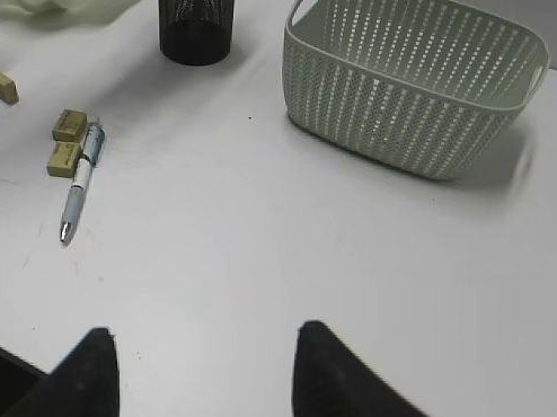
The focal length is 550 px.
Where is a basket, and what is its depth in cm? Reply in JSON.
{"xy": [441, 100], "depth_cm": 41.8}
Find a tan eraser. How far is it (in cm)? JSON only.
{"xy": [70, 127], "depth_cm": 48.9}
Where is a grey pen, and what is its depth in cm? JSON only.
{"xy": [95, 134], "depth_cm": 49.8}
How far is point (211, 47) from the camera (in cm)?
57.0
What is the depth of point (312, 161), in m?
0.496
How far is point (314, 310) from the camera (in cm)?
39.7
